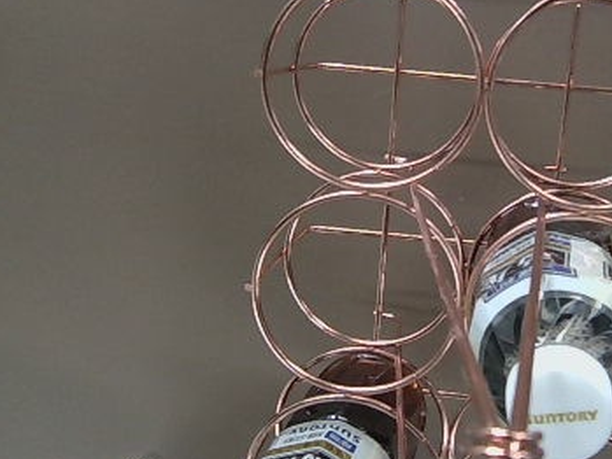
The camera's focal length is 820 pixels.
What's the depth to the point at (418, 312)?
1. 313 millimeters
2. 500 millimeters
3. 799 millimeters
2
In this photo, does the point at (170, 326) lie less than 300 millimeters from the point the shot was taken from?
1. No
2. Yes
1
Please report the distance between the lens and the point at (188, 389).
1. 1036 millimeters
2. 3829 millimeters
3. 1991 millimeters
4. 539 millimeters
4
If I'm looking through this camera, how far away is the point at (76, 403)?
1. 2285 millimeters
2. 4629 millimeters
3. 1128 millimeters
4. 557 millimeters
4
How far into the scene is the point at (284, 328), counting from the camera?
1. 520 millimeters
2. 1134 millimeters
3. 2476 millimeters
1
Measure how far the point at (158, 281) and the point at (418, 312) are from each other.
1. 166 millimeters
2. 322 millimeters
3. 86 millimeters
1
